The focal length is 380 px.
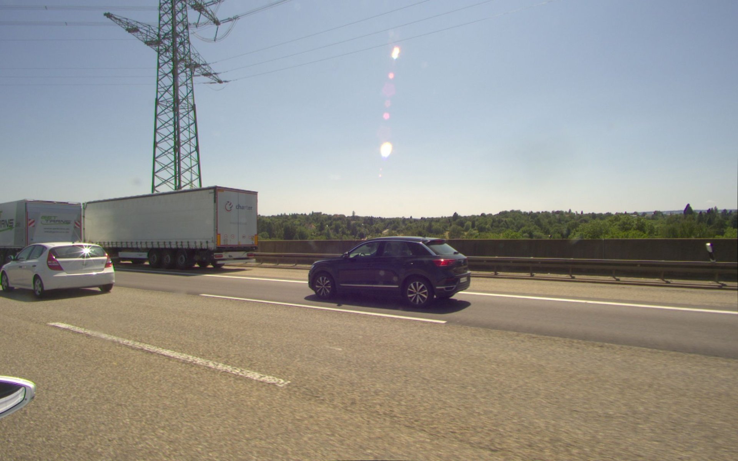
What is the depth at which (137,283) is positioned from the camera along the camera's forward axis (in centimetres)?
1338

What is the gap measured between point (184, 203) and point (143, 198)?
3946mm

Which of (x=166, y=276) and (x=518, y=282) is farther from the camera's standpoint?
(x=166, y=276)

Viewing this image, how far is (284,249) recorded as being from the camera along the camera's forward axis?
22.3 m

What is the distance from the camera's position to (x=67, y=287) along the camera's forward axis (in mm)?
10248

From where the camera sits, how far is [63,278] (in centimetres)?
1011

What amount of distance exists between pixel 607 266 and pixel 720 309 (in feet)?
15.4

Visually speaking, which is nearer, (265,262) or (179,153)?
(265,262)

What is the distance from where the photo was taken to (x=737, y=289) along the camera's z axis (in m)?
10.7

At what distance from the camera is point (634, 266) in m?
12.4

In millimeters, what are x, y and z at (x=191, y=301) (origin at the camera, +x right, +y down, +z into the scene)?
(-4449, 1534, 9416)

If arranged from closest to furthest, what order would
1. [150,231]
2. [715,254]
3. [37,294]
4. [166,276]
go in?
1. [37,294]
2. [715,254]
3. [166,276]
4. [150,231]

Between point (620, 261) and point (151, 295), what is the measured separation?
50.3 feet

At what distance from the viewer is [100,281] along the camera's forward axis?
10.8 metres

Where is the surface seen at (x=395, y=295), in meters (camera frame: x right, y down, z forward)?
(0.59, 1.24, 8.46)

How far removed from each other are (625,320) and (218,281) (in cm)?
1257

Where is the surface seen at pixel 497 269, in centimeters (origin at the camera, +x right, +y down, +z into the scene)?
(537, 130, 1579)

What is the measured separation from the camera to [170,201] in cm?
2004

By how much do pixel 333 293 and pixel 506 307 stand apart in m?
4.07

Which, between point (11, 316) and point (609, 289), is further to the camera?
point (609, 289)

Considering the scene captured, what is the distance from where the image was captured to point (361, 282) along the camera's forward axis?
29.3ft

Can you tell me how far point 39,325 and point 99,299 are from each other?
10.4 feet

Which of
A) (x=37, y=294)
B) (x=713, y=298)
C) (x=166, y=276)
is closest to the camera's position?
(x=713, y=298)
